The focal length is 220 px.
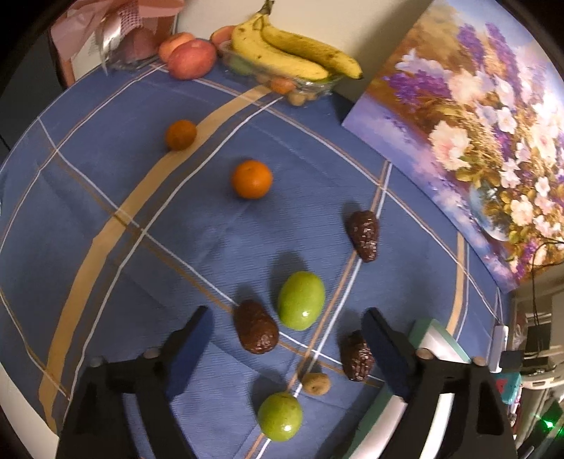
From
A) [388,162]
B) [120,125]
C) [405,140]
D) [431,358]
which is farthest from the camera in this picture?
[388,162]

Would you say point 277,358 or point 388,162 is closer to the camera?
point 277,358

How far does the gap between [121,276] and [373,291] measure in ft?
0.84

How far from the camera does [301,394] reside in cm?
17.4

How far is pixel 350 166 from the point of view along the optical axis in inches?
10.35

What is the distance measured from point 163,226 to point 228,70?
284 millimetres

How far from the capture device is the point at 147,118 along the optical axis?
202mm

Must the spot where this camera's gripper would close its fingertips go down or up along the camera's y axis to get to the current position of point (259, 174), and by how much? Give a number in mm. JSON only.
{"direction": "up", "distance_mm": 102}

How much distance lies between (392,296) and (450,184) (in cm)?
22.0

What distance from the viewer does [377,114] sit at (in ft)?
0.82

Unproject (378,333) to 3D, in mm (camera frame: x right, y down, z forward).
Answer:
(43, 39, 87)

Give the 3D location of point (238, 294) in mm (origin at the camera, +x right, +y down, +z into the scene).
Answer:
(-41, 40, 184)

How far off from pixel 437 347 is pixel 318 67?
17.12 inches

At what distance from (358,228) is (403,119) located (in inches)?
7.51

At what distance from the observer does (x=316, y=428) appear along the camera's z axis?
165 mm

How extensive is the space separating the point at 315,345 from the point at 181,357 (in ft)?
0.49

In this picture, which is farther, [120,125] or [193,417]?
[120,125]

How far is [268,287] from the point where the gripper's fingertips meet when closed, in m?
0.06

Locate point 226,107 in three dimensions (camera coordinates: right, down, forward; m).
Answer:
(-0.079, -0.187, 0.236)

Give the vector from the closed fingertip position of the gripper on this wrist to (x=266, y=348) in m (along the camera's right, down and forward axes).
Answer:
(-0.014, 0.043, 0.026)

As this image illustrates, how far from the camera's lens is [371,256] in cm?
21.7

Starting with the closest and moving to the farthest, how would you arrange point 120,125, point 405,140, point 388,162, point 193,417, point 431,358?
point 431,358, point 193,417, point 120,125, point 405,140, point 388,162

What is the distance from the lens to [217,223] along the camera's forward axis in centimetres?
19.5

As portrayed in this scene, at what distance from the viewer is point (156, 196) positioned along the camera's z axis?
7.20 inches

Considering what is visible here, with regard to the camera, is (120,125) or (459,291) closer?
(120,125)

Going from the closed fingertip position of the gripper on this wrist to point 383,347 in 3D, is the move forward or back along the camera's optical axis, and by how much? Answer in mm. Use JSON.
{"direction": "back", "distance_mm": 49}

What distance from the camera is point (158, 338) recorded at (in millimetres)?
152
